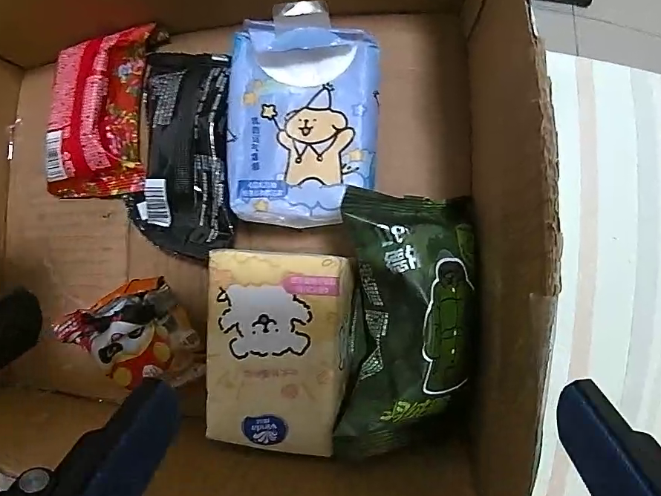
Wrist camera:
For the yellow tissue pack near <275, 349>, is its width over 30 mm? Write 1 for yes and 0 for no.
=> 1
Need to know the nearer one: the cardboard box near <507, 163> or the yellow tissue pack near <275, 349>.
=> Should be the cardboard box.
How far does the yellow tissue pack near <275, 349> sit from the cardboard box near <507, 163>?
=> I'd say 4.5 in.
